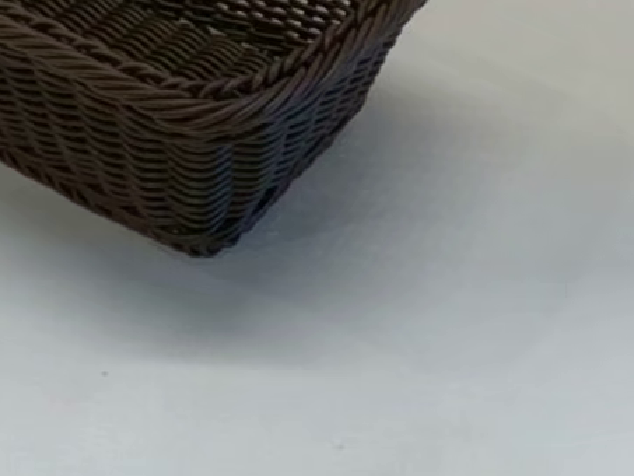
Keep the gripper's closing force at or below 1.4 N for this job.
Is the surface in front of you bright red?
No, the surface is a pale whitish grey.
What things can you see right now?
I can see a dark brown woven basket and the pale surface beneath it.
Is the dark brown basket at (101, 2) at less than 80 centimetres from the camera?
yes
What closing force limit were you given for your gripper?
The closing force limit is 1.4 N.
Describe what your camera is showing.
The corner of a dark woven basket appears at the upper left, casting a soft shadow on a plain, light-coloured surface.
